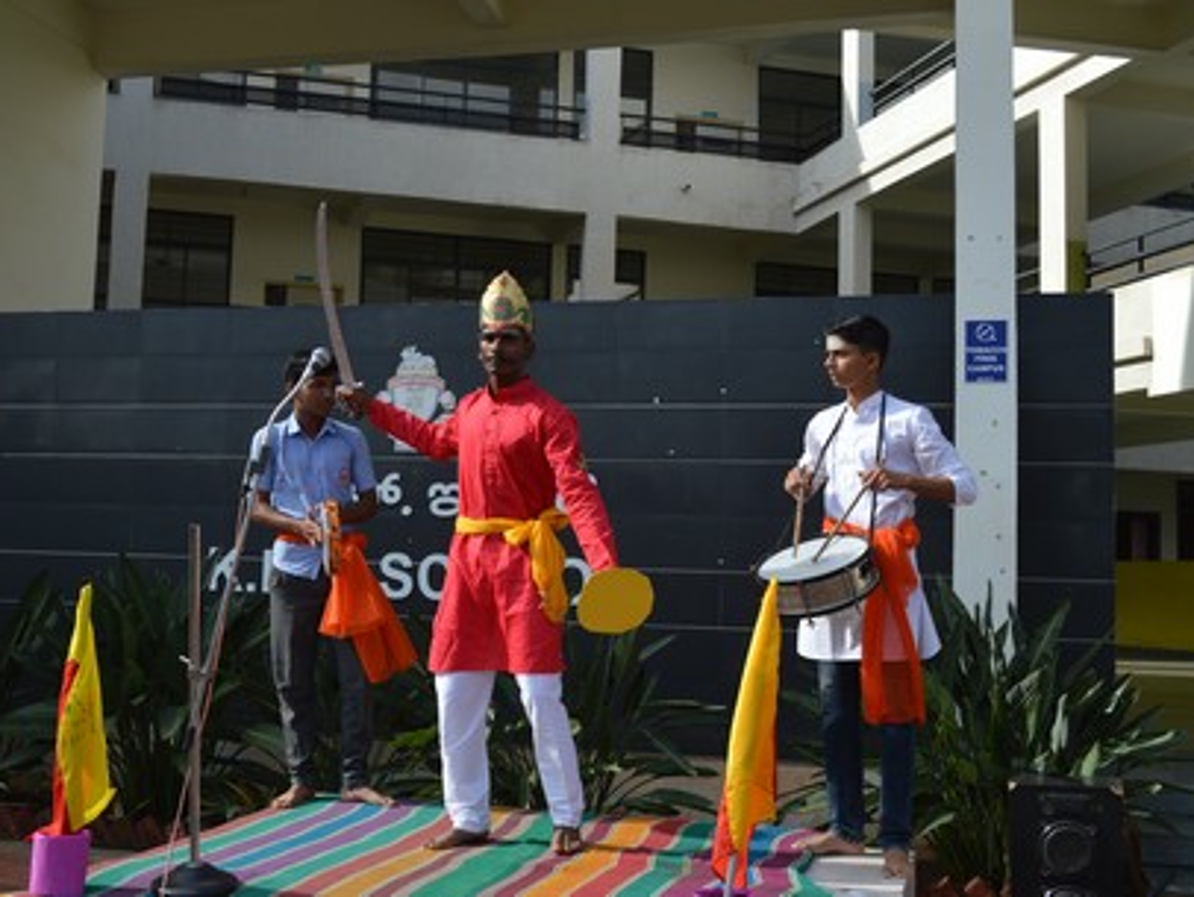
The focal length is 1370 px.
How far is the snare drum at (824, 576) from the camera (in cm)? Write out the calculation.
Endpoints: (756, 573), (877, 573)
Real size ~ 37.0 cm
Apparent size = 877 - 756 = 121 px
Distance = focal length * real size / apparent size = 1370 * 37.0 / 121 = 418.9 cm
